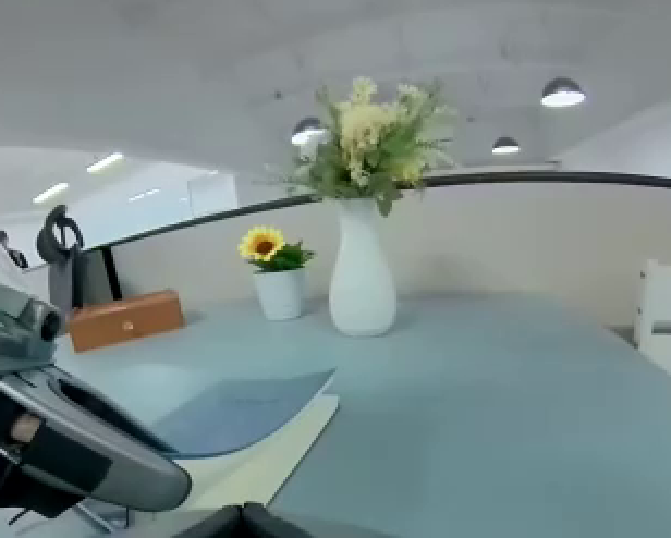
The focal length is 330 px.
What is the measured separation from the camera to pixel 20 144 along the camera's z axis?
6.424 feet

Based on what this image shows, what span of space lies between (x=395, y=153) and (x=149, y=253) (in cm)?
83.9

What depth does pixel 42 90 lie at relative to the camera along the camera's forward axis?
2049 millimetres

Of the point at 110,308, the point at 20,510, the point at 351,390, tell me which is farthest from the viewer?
the point at 110,308

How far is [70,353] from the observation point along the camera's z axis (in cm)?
51.4

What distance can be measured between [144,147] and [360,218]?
3727 mm

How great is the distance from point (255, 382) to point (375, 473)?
0.195 metres

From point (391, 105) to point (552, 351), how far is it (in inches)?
14.26

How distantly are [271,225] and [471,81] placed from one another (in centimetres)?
549.5

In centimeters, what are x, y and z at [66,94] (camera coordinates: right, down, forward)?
(-224.9, -173.5, 227.9)

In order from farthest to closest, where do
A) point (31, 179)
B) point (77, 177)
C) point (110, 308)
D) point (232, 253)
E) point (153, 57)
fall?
point (77, 177), point (31, 179), point (153, 57), point (232, 253), point (110, 308)

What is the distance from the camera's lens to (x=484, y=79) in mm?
4954

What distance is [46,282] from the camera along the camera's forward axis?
3.410 ft

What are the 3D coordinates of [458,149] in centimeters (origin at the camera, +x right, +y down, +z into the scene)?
(217.5, -211.1, 593.5)

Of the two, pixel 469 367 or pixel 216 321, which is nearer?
pixel 469 367

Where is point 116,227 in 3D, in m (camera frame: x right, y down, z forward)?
(-3.489, -0.832, 4.684)

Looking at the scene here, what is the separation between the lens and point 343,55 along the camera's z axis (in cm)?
433.5

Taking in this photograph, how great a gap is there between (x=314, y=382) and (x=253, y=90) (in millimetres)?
4996

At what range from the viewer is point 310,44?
13.142ft

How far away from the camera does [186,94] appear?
11.980 feet

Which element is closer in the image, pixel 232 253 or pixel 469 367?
pixel 469 367

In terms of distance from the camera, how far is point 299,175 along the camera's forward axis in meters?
0.527
